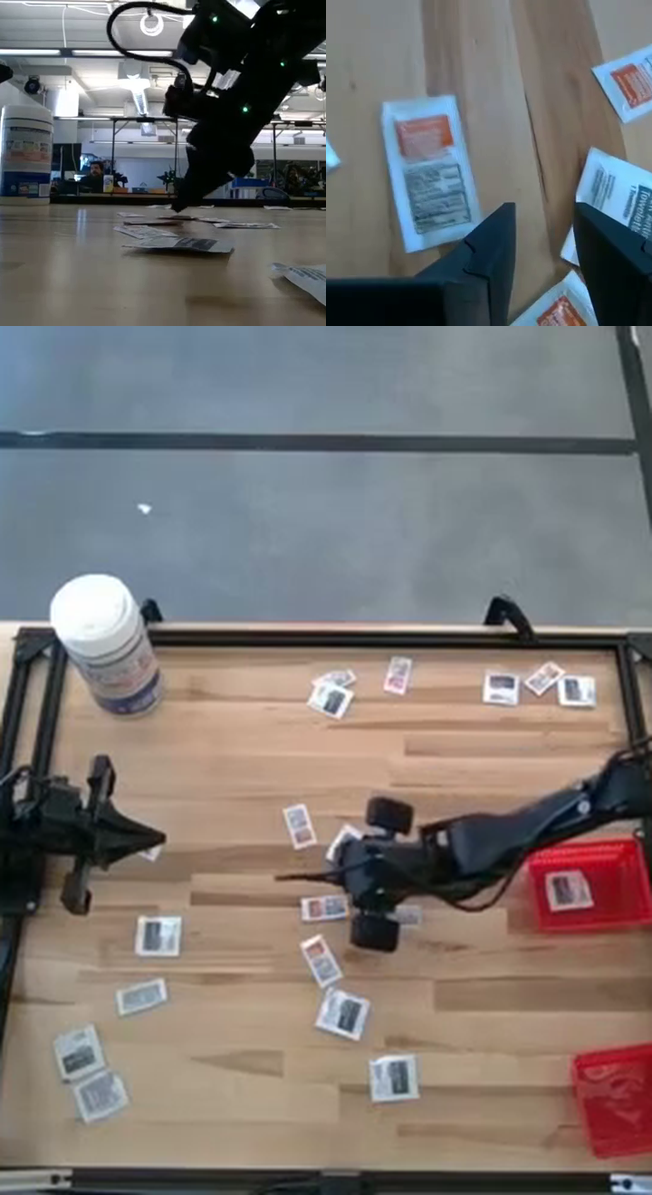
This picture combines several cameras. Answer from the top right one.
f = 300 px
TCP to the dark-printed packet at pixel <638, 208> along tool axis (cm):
2
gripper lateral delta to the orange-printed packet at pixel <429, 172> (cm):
left by 5
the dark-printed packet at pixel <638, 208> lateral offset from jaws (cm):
right by 4
